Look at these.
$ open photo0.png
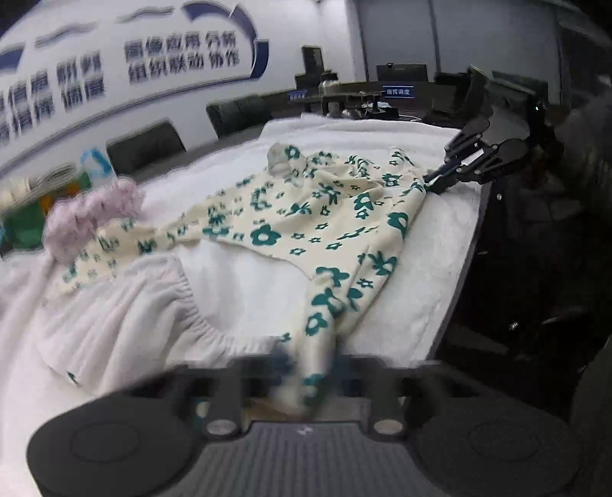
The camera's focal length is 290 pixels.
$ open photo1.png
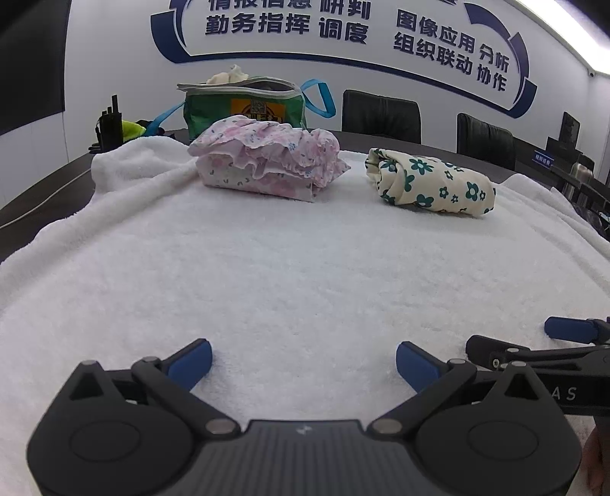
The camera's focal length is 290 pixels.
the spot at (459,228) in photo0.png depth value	249mm
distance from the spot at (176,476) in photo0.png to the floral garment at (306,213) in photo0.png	257mm
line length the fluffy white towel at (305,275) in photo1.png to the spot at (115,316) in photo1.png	139mm
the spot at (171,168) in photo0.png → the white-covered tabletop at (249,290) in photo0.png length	734mm
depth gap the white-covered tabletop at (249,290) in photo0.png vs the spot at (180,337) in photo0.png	46mm
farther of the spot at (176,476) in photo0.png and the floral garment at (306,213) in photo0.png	the floral garment at (306,213) in photo0.png
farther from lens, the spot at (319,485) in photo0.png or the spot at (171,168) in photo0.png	the spot at (171,168) in photo0.png
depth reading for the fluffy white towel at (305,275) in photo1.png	210mm
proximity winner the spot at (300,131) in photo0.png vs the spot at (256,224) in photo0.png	the spot at (256,224) in photo0.png
